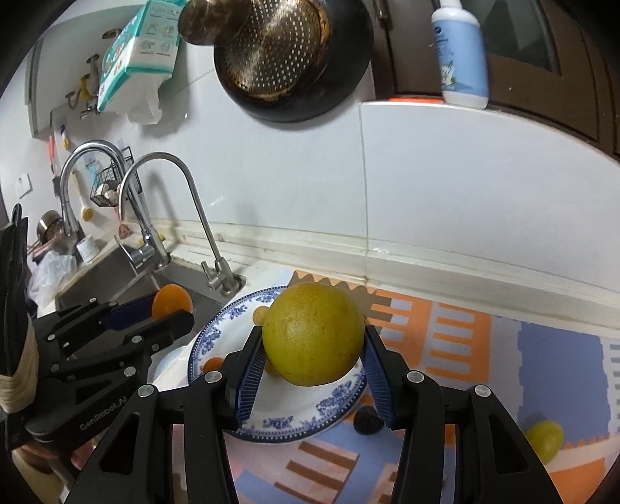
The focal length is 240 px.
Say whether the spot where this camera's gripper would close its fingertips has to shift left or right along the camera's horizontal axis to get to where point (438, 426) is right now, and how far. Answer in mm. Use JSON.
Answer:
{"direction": "right", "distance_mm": 32}

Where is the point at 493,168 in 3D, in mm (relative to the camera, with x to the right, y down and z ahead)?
(198, -108, 193)

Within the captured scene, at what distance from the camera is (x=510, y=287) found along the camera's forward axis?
240 mm

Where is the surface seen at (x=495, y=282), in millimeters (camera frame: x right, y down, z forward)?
(240, 21, 251)

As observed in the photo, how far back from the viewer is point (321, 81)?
0.197 m

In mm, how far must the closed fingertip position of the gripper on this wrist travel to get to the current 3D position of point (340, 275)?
237

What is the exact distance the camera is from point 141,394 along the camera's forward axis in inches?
2.19

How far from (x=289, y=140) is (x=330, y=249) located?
16.9 centimetres

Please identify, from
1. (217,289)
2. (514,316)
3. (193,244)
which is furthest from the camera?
(193,244)

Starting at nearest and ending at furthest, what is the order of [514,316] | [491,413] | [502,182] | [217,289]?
[491,413]
[502,182]
[514,316]
[217,289]

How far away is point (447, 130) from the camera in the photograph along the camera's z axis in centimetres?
19.7

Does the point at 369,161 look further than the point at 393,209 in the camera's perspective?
No

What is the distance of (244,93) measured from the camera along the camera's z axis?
233 millimetres

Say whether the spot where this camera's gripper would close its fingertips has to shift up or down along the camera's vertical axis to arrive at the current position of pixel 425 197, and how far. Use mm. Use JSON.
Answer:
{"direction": "up", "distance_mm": 120}

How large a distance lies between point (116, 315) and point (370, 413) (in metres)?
0.218

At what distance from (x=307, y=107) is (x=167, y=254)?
0.496m

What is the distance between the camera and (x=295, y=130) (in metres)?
0.280

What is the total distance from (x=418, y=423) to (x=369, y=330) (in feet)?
0.185

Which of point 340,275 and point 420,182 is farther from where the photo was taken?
point 340,275

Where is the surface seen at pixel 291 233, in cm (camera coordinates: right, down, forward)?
(-3.7, -5.4, 39.1)

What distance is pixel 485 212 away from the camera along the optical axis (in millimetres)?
226

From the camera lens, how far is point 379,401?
75 millimetres

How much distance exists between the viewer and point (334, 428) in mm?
185

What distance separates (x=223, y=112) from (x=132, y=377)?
377 millimetres

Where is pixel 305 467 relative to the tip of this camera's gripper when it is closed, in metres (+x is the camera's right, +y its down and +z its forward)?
(-0.009, 0.139, 0.025)

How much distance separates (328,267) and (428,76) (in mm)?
324
